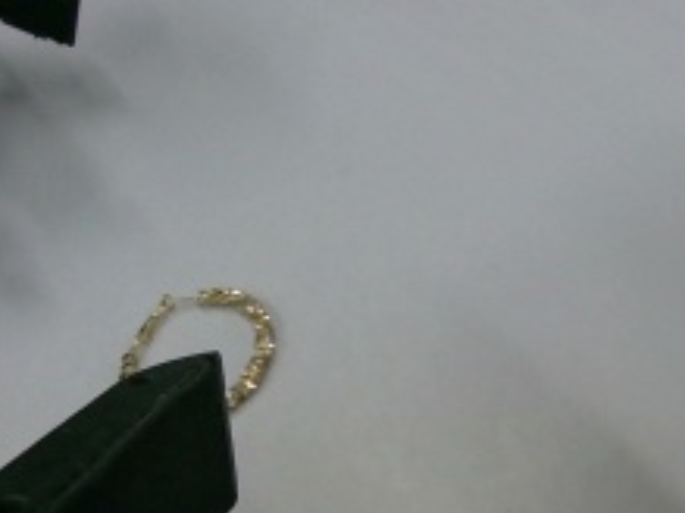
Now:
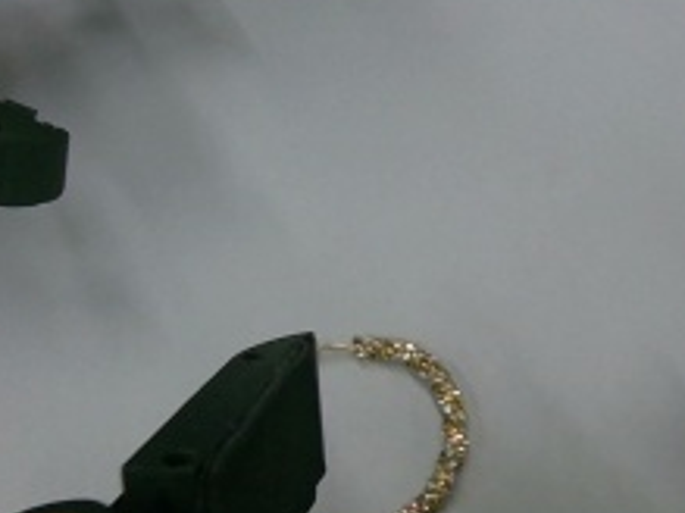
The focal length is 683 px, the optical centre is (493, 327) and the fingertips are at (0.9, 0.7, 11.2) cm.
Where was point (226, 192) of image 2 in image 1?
[107, 206]
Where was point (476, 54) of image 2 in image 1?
[297, 94]
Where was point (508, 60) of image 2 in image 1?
[320, 96]
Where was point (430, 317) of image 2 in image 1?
[256, 276]
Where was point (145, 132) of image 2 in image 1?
[45, 171]
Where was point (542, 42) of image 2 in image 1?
[346, 81]
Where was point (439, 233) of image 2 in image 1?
[264, 218]
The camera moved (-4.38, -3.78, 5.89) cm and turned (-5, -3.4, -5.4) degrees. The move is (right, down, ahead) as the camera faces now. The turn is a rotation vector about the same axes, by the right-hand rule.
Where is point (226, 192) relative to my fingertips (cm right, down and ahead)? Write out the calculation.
In image 1: (107, 206)
Lens distortion: small
Corrected for the turn = (107, 206) rotated by (5, 3.4, 5.4) degrees = (167, 114)
Disparity in y = 114 - 192 = -78 px
Pixels from centre = 114 - 327 = -213 px
Depth = (focal length · move down - pixels from centre · move ahead) / disparity = (683 · (-3.78) - (-213) · 5.89) / (-78) = (-2581.74 - (-1254.57)) / (-78) = -1327.17 / (-78) = 17.0 cm
Right of the camera = (x - centre x) · depth / focal length = (226 - 493) · 17.0 / 683 = -6.6 cm
Down from the camera = (y - centre y) · depth / focal length = (192 - 327) · 17.0 / 683 = -3.4 cm
From the fingertips = (right, down, depth) - fingertips = (-6.6, -3.4, 17.0) - (0.9, 0.7, 11.2) = (-7.5, -4.1, 5.8) cm
Between the fingers? no
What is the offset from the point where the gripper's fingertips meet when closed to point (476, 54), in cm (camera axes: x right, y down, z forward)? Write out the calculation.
In image 1: (297, 94)
Lens distortion: small
Corrected for the turn = (297, 94) rotated by (5, 3.4, 5.4) degrees = (360, 13)
Disparity in x = 360 - 476 = -116 px
Pixels from centre = 360 - 493 = -133 px
Depth = (focal length · move right - pixels from centre · move ahead) / disparity = (683 · (-4.38) - (-133) · 5.89) / (-116) = (-2991.54 - (-783.37)) / (-116) = -2208.17 / (-116) = 19.0 cm
Right of the camera = (x - centre x) · depth / focal length = (476 - 493) · 19.0 / 683 = -0.5 cm
Down from the camera = (y - centre y) · depth / focal length = (54 - 327) · 19.0 / 683 = -7.6 cm
From the fingertips = (right, down, depth) - fingertips = (-0.5, -7.6, 19.0) - (0.9, 0.7, 11.2) = (-1.4, -8.3, 7.8) cm
Between the fingers? no
